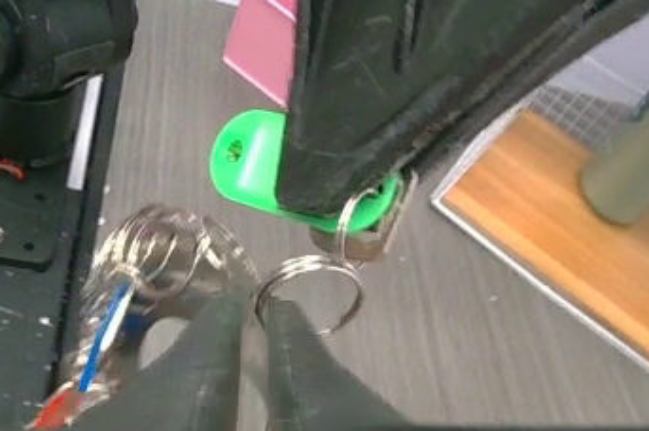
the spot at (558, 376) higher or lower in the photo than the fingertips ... lower
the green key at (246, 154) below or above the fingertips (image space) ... above
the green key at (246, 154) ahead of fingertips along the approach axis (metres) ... 0.040
